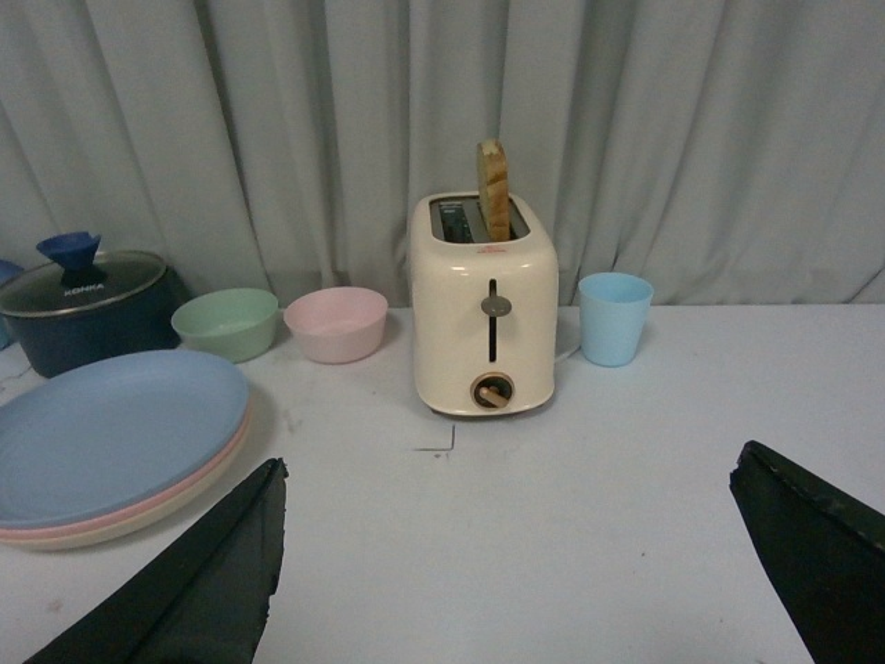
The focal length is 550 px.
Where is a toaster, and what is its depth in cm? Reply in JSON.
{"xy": [484, 296], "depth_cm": 44.7}
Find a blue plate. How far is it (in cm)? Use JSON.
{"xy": [115, 429], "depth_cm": 50.4}
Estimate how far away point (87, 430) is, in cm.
50.2
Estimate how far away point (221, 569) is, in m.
0.08
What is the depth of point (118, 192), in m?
0.62
